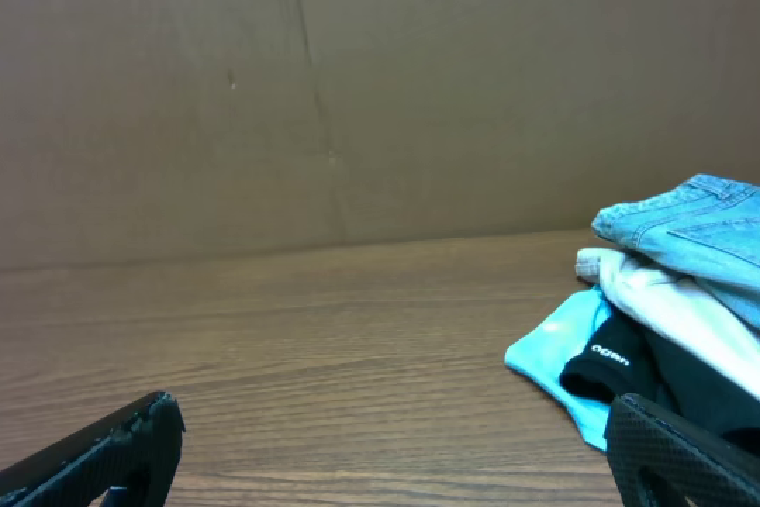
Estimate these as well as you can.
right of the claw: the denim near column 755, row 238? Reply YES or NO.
YES.

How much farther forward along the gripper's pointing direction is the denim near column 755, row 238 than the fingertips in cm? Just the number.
28.9

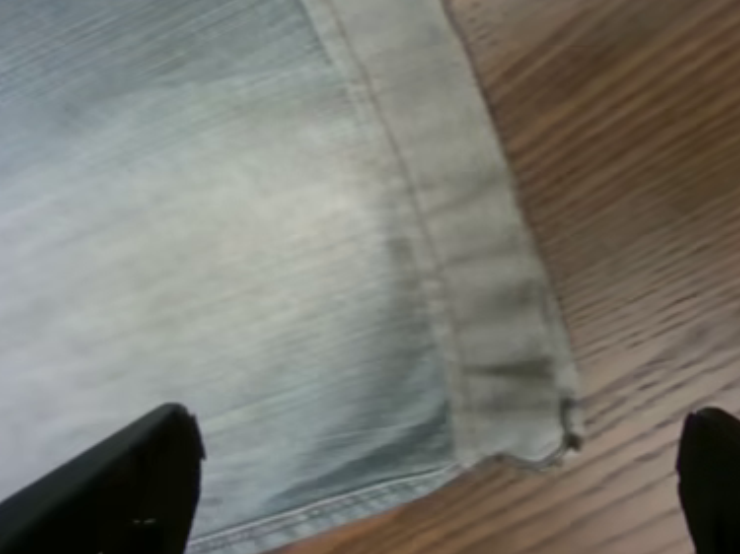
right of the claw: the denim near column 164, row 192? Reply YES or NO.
NO.

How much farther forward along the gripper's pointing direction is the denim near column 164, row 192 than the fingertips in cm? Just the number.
10.9

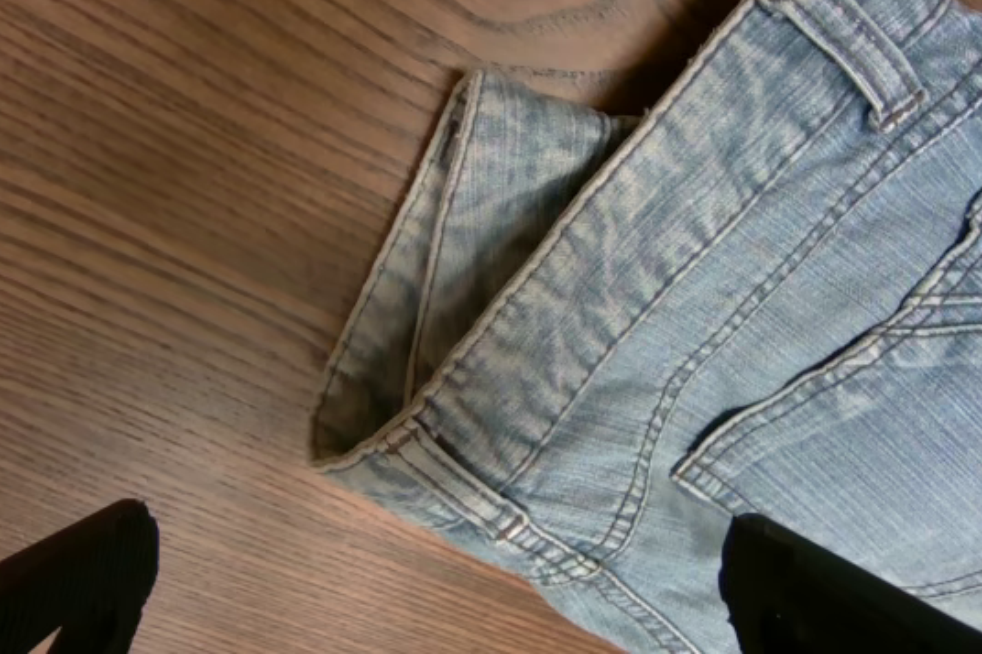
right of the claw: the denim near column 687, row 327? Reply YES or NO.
YES.

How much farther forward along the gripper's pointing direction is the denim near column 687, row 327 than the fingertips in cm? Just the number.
10.2

